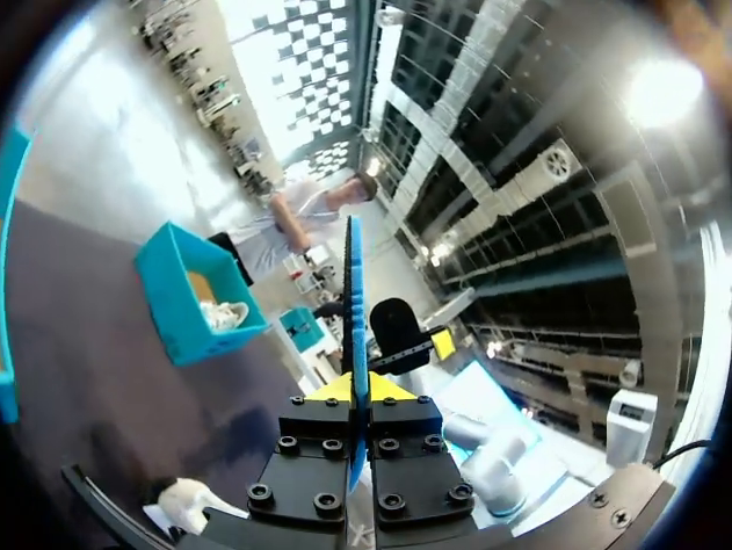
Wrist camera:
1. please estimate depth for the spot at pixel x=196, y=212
approx. 288.8 centimeters
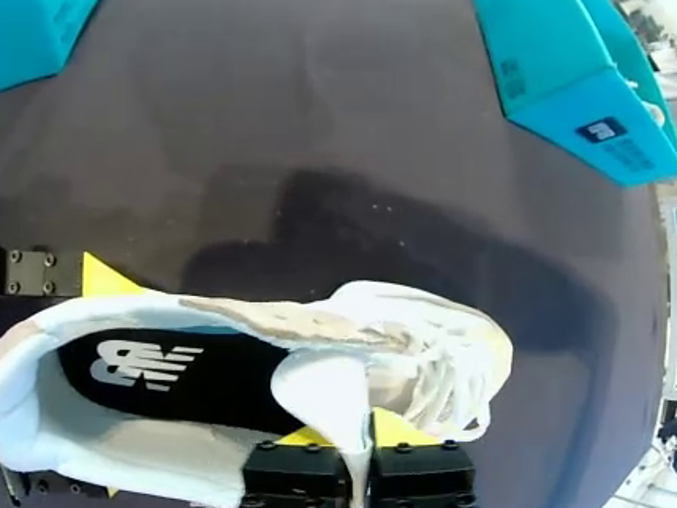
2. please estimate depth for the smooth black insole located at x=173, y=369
approx. 14.3 centimeters
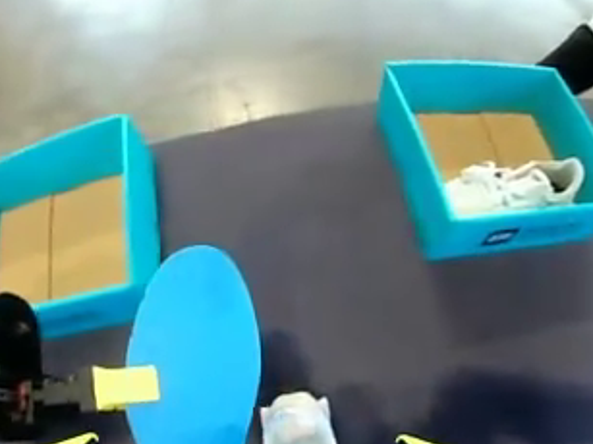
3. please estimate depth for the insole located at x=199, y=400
approx. 22.9 centimeters
